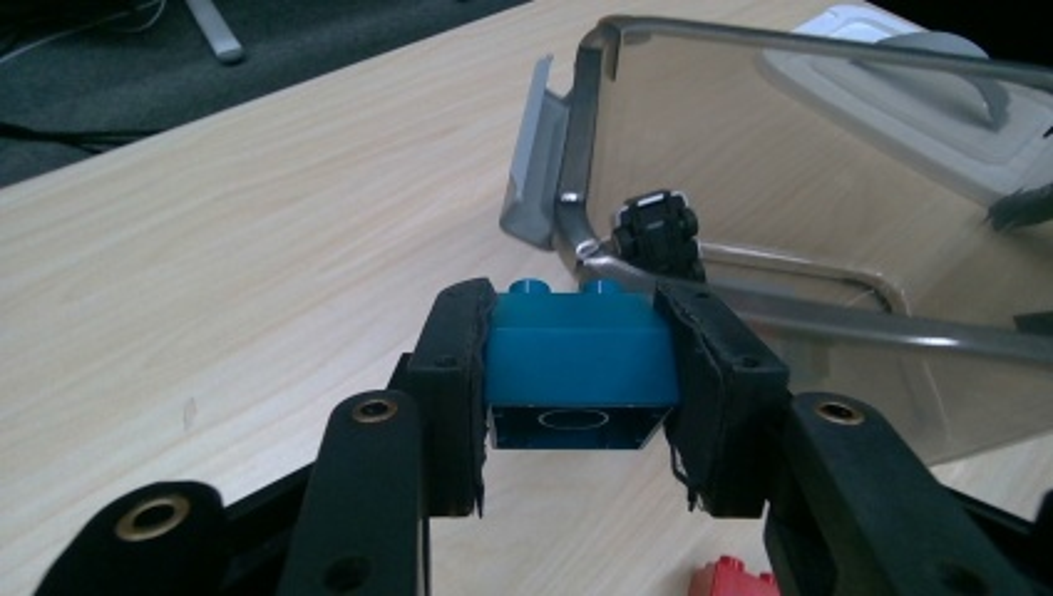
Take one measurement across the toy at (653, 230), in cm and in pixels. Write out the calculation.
True span ≈ 4.6 cm
Opposite edges: (613, 224), (697, 238)
Apparent span = √((697 - 613)² + (238 - 224)²) = 85 px
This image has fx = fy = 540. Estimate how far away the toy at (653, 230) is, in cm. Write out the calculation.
Depth = focal length × true span / apparent span = 540 × 4.6 / 85 = 29.2 cm
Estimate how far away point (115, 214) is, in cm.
32.9
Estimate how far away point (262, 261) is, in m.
0.313
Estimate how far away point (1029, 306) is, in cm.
32.6
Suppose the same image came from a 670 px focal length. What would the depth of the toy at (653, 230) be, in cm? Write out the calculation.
Depth = focal length × true span / apparent span = 670 × 4.6 / 85 = 36.3 cm
